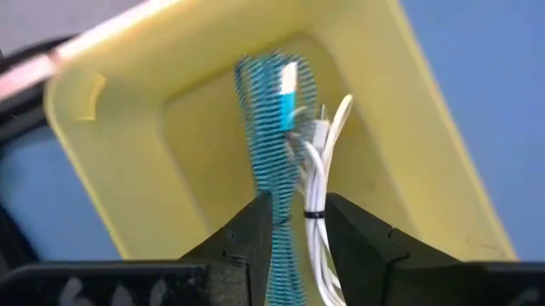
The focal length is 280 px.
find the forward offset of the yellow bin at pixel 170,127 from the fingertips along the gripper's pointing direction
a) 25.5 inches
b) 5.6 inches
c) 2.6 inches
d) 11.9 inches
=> c
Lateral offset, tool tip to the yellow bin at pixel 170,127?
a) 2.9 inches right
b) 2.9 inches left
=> b
